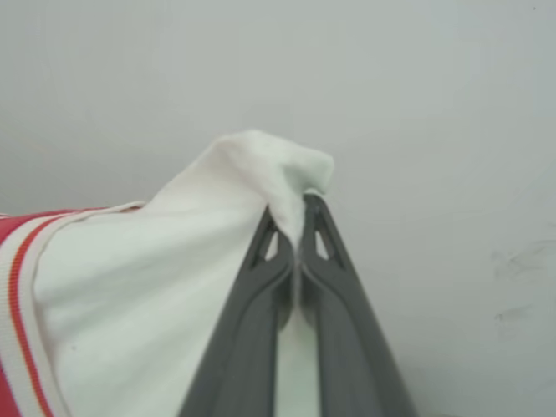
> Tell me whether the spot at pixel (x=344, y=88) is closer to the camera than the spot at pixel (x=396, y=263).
yes
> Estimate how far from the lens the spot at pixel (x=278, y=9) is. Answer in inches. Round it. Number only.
14
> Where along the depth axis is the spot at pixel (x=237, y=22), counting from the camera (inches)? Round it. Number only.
14
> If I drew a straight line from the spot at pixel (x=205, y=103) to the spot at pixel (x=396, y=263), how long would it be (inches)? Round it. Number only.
12
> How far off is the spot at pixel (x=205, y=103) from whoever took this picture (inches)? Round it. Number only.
16
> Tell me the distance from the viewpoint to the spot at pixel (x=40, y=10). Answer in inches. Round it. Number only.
14
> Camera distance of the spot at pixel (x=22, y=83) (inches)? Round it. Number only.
15
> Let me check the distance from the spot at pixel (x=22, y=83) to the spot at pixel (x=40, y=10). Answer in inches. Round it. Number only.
3
